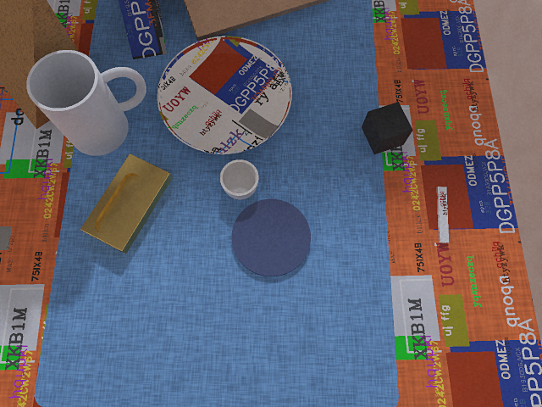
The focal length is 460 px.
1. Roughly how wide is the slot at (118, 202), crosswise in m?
0.020 m
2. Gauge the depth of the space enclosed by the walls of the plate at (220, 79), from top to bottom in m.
0.010 m
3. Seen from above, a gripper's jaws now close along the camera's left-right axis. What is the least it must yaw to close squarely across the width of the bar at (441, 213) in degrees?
4°
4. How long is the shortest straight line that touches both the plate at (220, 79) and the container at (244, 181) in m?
0.011 m
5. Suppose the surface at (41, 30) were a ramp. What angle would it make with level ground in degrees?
90°
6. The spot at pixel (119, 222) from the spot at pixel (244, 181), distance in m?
0.140 m
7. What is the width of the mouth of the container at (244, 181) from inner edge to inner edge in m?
0.037 m
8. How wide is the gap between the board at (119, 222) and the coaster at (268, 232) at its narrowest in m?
0.087 m
